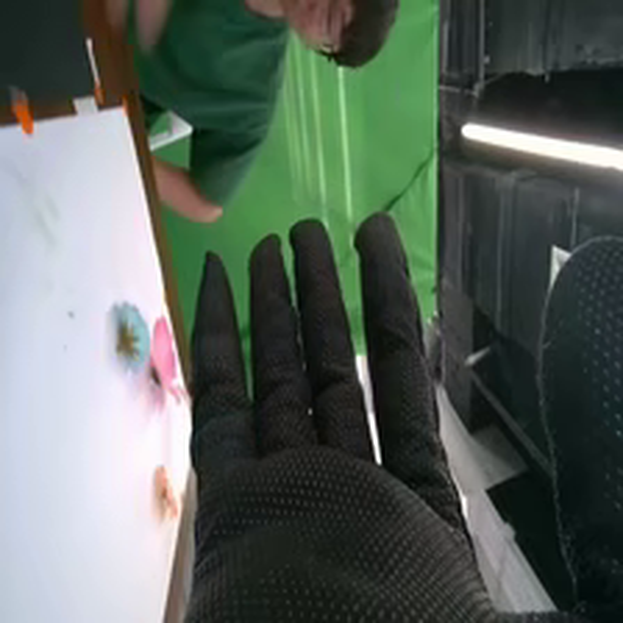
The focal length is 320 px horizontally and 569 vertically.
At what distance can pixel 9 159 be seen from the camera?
0.660 feet

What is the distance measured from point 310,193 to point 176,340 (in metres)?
0.98

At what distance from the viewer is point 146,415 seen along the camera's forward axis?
1.146ft

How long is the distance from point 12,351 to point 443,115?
3.33 meters

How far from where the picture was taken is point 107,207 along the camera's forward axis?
0.32 metres

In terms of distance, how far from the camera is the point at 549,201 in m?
2.09

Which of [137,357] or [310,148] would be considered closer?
[137,357]

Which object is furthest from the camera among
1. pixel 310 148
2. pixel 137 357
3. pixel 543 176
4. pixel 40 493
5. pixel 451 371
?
pixel 451 371

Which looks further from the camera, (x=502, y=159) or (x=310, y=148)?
(x=502, y=159)

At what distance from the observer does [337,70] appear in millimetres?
1329

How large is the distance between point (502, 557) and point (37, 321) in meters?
3.29

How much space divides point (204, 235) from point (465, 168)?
2.44 m

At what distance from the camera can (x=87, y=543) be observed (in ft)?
0.75

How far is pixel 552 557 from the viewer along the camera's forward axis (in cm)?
238.8

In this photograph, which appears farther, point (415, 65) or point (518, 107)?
point (518, 107)

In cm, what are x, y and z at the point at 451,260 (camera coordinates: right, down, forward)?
(141.7, -28.6, 323.4)

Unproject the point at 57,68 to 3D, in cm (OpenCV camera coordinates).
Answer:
(-21.7, -11.4, 26.2)

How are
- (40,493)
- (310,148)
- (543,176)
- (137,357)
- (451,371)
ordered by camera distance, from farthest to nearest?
(451,371) > (543,176) > (310,148) > (137,357) > (40,493)

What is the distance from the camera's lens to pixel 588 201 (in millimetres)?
1863

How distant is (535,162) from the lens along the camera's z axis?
2.22 metres

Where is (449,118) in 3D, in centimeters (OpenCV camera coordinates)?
(126.4, -101.1, 293.7)

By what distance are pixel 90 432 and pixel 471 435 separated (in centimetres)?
392.1

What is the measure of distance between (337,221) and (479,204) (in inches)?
73.86
